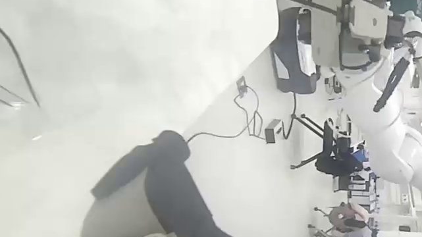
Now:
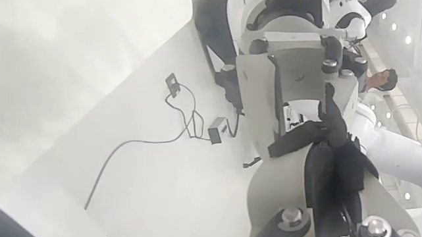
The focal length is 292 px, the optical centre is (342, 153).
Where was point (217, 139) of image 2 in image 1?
[272, 139]
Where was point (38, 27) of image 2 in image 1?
[181, 48]
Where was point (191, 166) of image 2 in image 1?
[247, 161]
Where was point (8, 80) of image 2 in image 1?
[161, 87]
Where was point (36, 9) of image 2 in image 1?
[182, 34]
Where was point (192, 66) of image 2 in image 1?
[260, 71]
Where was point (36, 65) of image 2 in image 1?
[177, 76]
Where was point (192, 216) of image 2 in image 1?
[241, 207]
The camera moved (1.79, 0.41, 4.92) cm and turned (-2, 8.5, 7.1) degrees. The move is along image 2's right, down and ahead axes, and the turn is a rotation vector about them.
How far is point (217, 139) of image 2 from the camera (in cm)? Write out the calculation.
Same point in image 1: (272, 139)
Lens distortion: small
With the camera's turn undone = (272, 139) rotated by (2, -8.5, -7.1) degrees = (222, 140)
Disparity in x = 222 - 217 = 5 px, too small to triangulate
Depth ≈ 240.1 cm
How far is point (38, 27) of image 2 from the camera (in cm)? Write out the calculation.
Same point in image 1: (181, 48)
Lens distortion: small
With the camera's turn undone = (181, 48) rotated by (2, -8.5, -7.1) degrees = (102, 51)
Disparity in x = 102 - 38 = 64 px
Pixels from centre = 102 - 342 = -240 px
Depth = (focal length × move right - pixels from centre × move ahead) / disparity = (292 × 1.79 - (-240) × 4.92) / 64 = (522.68 - (-1180.8)) / 64 = 1703.48 / 64 = 26.6 cm
